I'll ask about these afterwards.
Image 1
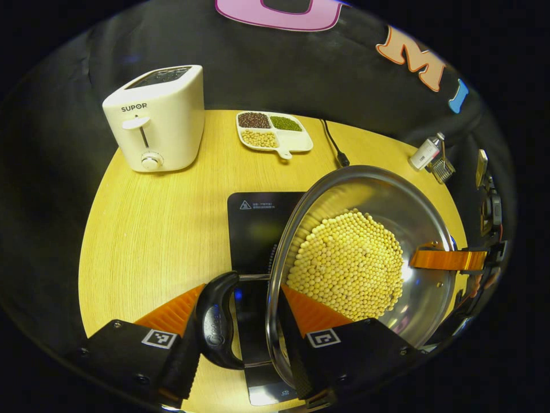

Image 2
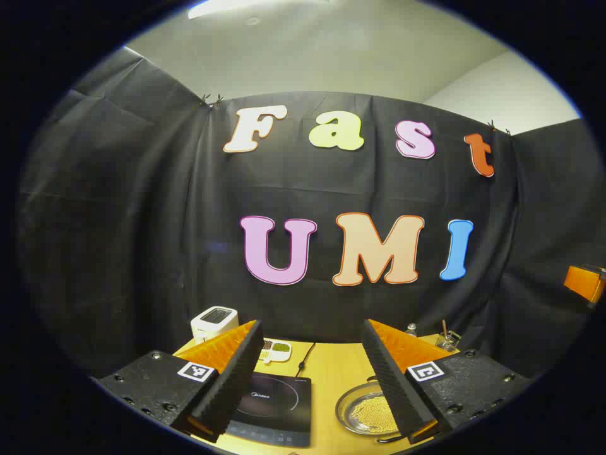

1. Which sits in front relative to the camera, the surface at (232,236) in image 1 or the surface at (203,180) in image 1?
the surface at (232,236) in image 1
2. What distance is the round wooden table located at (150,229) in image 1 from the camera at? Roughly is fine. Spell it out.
two hundred millimetres
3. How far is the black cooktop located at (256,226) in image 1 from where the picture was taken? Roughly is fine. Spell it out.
two hundred thirteen millimetres
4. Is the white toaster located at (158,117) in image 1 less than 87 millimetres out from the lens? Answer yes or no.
no
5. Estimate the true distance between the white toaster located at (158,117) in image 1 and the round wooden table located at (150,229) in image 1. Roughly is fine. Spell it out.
one hundred sixty-eight millimetres
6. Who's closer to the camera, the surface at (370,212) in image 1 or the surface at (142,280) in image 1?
the surface at (142,280) in image 1
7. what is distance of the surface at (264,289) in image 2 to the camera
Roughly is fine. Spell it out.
seven hundred twenty-nine millimetres
